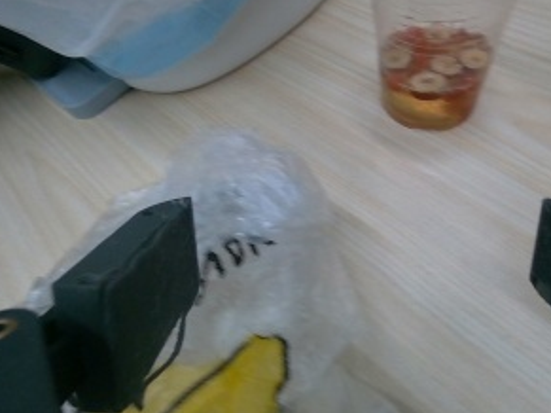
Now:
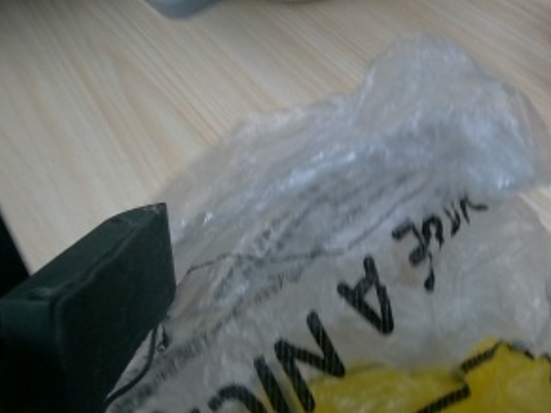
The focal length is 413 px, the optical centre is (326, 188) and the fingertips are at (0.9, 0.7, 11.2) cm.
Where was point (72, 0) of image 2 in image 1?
[0, 114]
